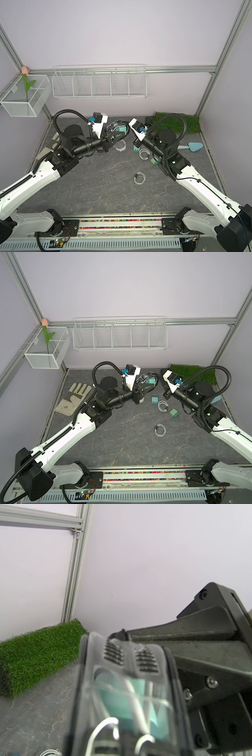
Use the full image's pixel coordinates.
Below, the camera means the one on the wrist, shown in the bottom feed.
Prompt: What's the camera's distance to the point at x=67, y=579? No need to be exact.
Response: It's 79 cm away.

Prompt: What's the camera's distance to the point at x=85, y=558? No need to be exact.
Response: It's 77 cm away.

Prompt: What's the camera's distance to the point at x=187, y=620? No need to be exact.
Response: It's 11 cm away.

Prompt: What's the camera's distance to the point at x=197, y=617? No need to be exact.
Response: It's 11 cm away.

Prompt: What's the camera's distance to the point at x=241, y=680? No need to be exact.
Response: It's 10 cm away.

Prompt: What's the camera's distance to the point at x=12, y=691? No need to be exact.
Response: It's 49 cm away.

